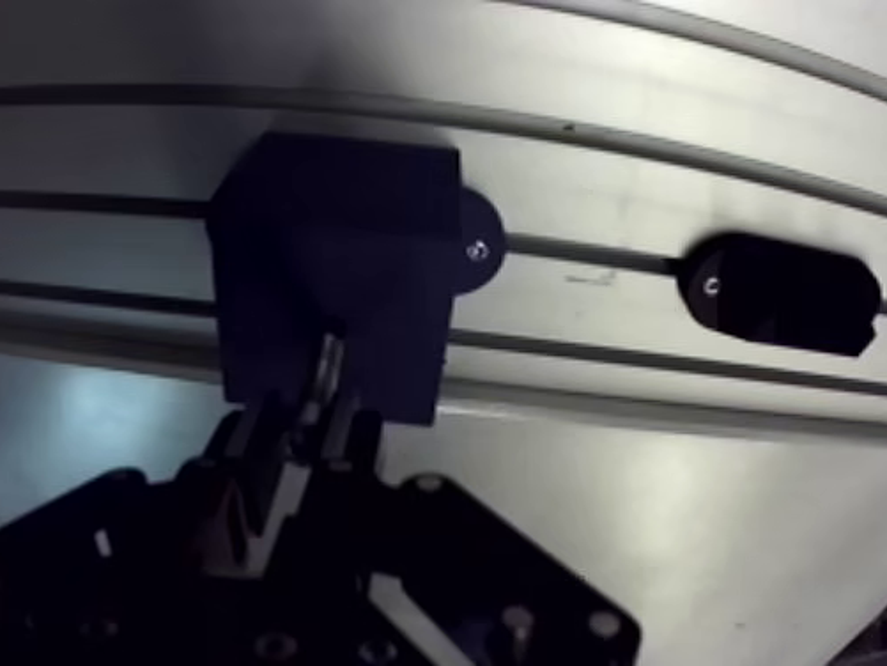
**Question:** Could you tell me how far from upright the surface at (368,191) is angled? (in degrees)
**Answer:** 4°

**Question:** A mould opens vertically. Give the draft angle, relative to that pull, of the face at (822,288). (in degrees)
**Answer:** 37°

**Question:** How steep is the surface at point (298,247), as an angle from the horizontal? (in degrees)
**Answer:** 2°

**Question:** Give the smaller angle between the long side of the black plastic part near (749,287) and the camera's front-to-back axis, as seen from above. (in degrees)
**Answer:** 86°

